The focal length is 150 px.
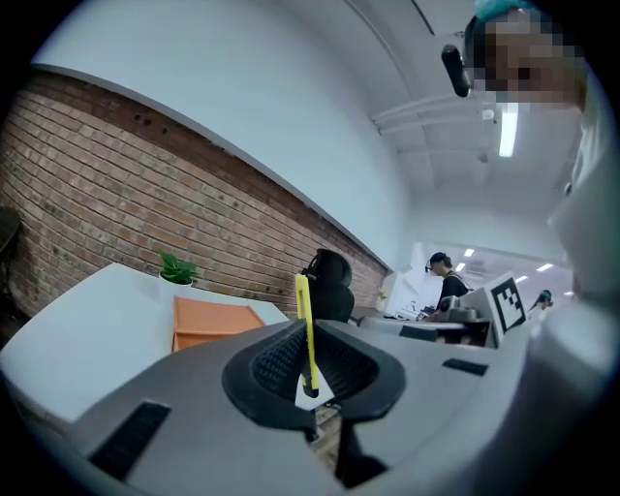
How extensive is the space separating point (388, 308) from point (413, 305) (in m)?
0.813

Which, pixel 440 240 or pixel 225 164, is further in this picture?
pixel 440 240

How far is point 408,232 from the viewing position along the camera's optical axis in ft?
7.795

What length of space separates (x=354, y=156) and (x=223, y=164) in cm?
107.0

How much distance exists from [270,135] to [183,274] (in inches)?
31.16

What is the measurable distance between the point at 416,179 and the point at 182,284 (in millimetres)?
3314

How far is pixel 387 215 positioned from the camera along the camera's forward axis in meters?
1.788

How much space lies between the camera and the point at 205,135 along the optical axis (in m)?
0.523

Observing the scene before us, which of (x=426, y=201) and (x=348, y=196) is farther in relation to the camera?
(x=426, y=201)

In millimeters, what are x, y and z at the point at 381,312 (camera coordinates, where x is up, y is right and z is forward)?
(-901, 987, 1842)

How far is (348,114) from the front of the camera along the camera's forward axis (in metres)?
1.053

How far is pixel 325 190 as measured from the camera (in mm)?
1004

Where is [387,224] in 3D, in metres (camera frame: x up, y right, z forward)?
(0.318, 1.008, 1.795)

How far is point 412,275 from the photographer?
8.495ft

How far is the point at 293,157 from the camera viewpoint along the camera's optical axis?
0.792 meters

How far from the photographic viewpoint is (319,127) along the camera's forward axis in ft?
2.875

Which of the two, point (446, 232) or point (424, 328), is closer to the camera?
point (424, 328)

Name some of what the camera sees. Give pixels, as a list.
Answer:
- utility knife [306,334]
